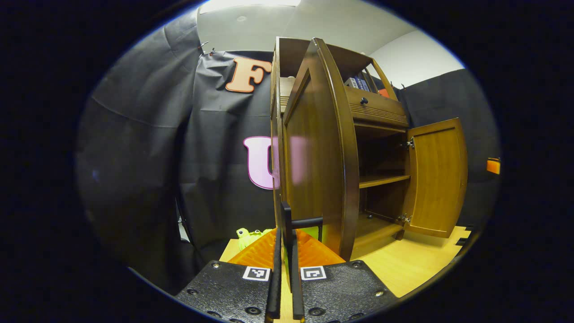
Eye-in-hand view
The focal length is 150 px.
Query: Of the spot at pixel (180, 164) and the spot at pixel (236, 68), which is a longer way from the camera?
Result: the spot at pixel (236, 68)
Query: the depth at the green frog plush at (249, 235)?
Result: 41.0 cm
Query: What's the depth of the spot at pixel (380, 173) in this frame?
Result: 62.6 cm
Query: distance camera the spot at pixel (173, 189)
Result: 40.0 cm
